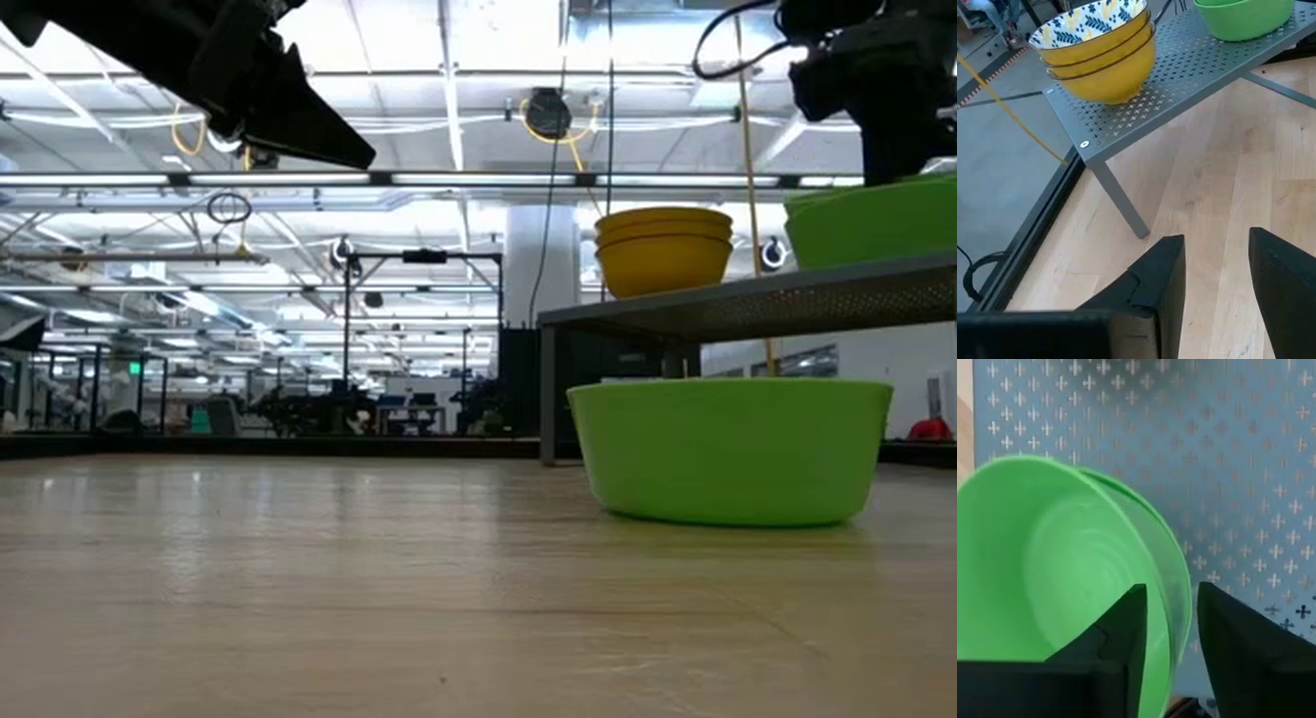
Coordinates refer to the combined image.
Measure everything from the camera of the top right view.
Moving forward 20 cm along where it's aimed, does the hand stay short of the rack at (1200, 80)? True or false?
True.

